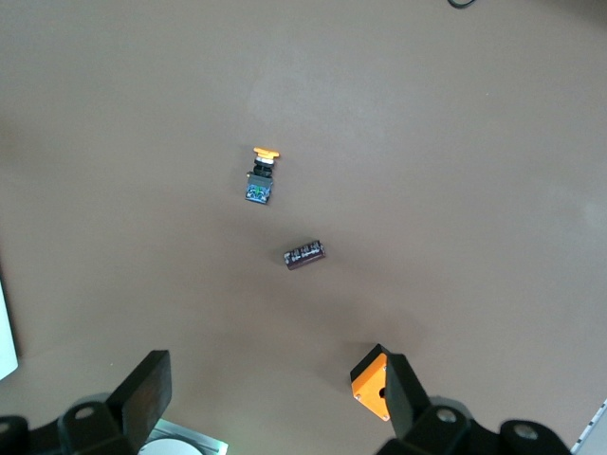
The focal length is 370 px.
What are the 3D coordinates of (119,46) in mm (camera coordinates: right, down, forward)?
(-279, -272, 543)

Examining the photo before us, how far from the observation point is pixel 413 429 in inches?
3.95

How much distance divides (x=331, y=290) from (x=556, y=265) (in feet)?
1.212

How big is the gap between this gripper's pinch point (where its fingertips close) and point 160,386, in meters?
0.051

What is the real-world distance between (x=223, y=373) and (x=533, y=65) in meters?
0.699

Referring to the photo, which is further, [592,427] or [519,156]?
[592,427]

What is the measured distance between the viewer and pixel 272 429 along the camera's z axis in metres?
0.665

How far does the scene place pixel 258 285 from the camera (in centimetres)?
61.2

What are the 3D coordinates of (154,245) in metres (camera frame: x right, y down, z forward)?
(-0.250, 0.028, 0.602)

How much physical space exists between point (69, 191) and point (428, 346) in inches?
25.50

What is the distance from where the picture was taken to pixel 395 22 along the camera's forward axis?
0.529 m

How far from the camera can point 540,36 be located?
52.8 centimetres

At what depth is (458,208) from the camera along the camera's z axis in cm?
57.9

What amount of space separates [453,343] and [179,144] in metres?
0.559

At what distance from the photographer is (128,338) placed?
0.636 m

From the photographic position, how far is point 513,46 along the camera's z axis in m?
0.532

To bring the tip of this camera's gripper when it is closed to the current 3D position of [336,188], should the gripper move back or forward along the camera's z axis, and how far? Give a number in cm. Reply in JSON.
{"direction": "forward", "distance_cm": 41.3}

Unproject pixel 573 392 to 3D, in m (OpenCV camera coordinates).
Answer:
(0.469, 0.288, 0.638)

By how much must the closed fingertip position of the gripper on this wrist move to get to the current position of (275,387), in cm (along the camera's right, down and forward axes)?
(-4.3, 22.1, 48.4)

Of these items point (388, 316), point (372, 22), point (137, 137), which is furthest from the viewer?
point (388, 316)

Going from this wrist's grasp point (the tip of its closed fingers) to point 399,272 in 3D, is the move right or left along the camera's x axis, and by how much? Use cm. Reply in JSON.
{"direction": "right", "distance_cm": 16.5}

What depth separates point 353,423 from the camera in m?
0.659

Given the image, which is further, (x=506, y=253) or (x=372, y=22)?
(x=506, y=253)

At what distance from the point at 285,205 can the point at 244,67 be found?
8.46 inches

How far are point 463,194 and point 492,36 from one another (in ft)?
0.764

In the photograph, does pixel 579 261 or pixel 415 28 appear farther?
pixel 579 261

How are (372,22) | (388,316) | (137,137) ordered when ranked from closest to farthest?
(372,22) → (137,137) → (388,316)
